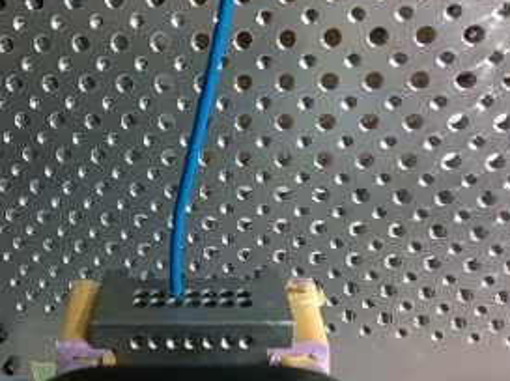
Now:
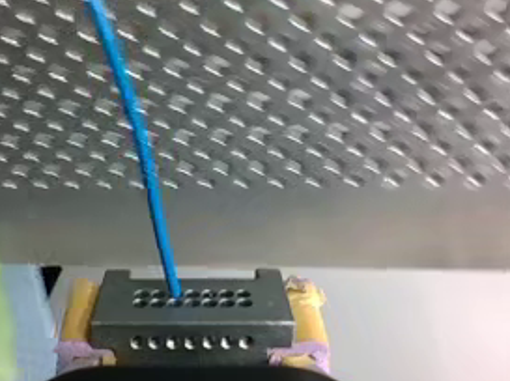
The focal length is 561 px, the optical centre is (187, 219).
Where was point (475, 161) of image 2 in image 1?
out of view
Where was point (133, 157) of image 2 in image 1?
hidden
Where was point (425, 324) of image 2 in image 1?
out of view
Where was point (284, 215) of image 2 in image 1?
[434, 368]
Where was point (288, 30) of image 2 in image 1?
[475, 210]
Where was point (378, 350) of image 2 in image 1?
out of view
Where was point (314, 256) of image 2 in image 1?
out of view
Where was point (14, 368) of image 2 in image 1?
out of view
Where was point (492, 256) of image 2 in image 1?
out of view
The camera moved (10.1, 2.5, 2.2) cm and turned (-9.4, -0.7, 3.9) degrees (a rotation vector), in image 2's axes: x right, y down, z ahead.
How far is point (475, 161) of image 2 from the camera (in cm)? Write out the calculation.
In image 1: out of view, so can't triangulate
Depth: about 28.3 cm
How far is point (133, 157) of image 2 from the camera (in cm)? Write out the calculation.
In image 1: hidden, so can't triangulate
Depth: about 31.3 cm
